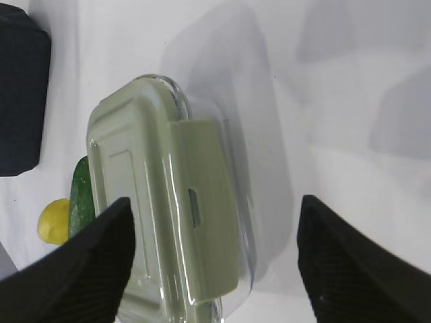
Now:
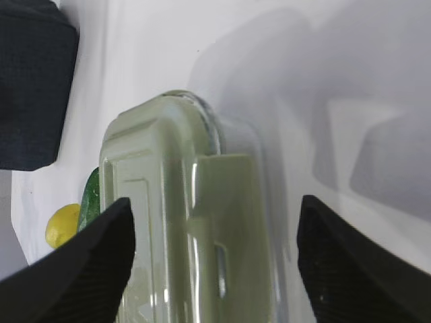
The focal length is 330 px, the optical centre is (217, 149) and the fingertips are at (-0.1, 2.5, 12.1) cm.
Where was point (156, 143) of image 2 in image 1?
[135, 118]
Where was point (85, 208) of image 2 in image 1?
[74, 195]
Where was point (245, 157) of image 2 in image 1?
[210, 121]
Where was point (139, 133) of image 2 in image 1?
[120, 112]
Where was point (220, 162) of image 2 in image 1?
[189, 125]
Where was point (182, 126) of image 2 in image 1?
[156, 101]
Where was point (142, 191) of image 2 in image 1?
[127, 161]
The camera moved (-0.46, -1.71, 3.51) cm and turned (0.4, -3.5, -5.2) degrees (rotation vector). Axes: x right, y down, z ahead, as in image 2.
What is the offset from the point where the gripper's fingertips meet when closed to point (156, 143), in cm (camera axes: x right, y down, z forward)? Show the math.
In image 1: (135, 118)
Lens distortion: small
Corrected for the turn = (135, 118) rotated by (-0.4, 3.5, 5.2) degrees = (159, 114)
Disparity in y = 114 - 143 = -29 px
Pixels from centre = 114 - 149 = -35 px
Depth = (focal length · move down - pixels from centre · move ahead) / disparity = (330 · (-1.71) - (-35) · 3.51) / (-29) = (-564.3 - (-122.85)) / (-29) = -441.45 / (-29) = 15.2 cm
Right of the camera = (x - centre x) · depth / focal length = (156 - 217) · 15.2 / 330 = -2.8 cm
Down from the camera = (y - centre y) · depth / focal length = (143 - 149) · 15.2 / 330 = -0.3 cm
Offset = (right, down, depth) - fingertips = (-2.8, -0.3, 15.2) - (-0.1, 2.5, 12.1) = (-2.7, -2.8, 3.1) cm
Would closing now pinch that exact spot? no
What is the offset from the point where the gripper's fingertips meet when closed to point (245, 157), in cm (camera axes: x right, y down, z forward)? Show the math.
In image 1: (210, 121)
Lens distortion: small
Corrected for the turn = (210, 121) rotated by (-0.4, 3.5, 5.2) degrees = (233, 124)
Disparity in y = 124 - 157 = -33 px
Pixels from centre = 124 - 149 = -25 px
Depth = (focal length · move down - pixels from centre · move ahead) / disparity = (330 · (-1.71) - (-25) · 3.51) / (-33) = (-564.3 - (-87.75)) / (-33) = -476.55 / (-33) = 14.4 cm
Right of the camera = (x - centre x) · depth / focal length = (245 - 217) · 14.4 / 330 = 1.2 cm
Down from the camera = (y - centre y) · depth / focal length = (157 - 149) · 14.4 / 330 = 0.3 cm
Offset = (right, down, depth) - fingertips = (1.2, 0.3, 14.4) - (-0.1, 2.5, 12.1) = (1.3, -2.2, 2.3) cm
Would closing now pinch that exact spot? no
